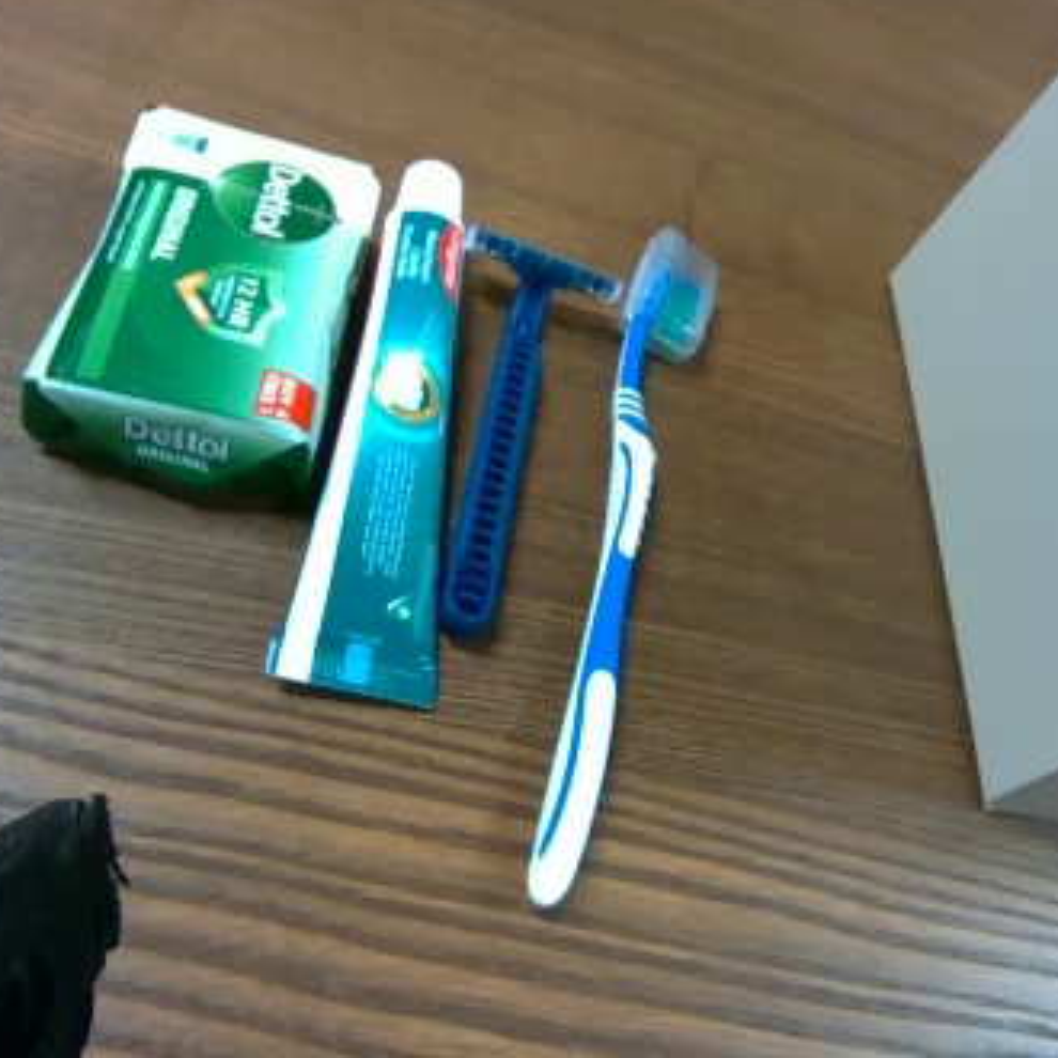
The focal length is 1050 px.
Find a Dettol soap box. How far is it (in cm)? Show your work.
Location: (181, 370)
Edges: (82, 272), (337, 347)
Apparent size = √((337 − 82)² + (347 − 272)²) = 266 px
Physical size ≈ 5.2 cm
Depth = focal length × physical size ÷ apparent size = 1050 × 5.2 ÷ 266 = 20.5 cm
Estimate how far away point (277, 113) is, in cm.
29.3
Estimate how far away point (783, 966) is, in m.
0.215
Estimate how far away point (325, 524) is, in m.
0.214
